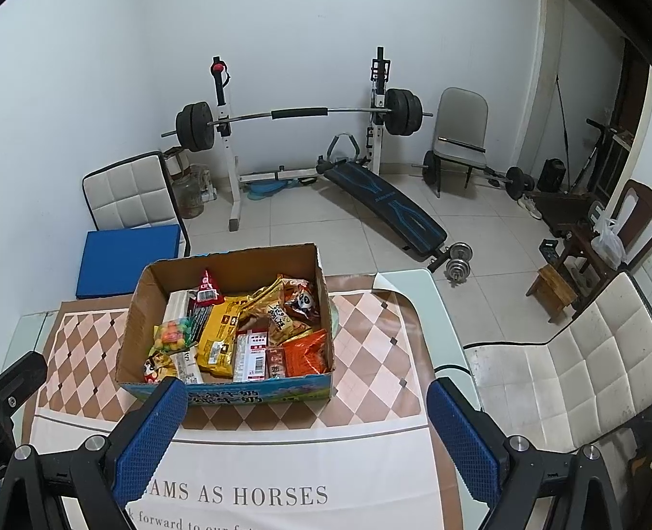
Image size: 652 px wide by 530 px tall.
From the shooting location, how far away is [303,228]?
1.861 m

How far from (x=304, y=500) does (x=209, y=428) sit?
190 millimetres

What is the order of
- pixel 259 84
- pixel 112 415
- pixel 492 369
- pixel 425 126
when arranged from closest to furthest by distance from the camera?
pixel 112 415 < pixel 492 369 < pixel 259 84 < pixel 425 126

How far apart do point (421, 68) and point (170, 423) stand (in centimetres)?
229.8

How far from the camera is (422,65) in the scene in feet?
5.529

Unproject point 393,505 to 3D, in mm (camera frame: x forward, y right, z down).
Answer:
(320, 106, 342)

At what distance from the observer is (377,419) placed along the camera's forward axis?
41.9 centimetres

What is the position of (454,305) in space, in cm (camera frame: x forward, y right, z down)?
(145.2, 67.3, 19.7)

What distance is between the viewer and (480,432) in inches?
2.90

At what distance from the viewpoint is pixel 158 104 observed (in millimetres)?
1584

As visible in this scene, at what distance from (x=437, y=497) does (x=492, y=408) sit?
463 millimetres

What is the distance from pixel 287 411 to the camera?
427 millimetres

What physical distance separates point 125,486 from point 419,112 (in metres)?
1.918

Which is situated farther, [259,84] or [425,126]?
[425,126]

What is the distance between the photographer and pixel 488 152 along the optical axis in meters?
2.220

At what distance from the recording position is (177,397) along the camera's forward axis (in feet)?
0.314

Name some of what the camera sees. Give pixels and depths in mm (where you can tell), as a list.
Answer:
- yellow bag (222, 337): 475 mm
- white padded chair (588, 368)
- open cardboard box (134, 300): 446 mm
- orange pack (307, 354): 418 mm
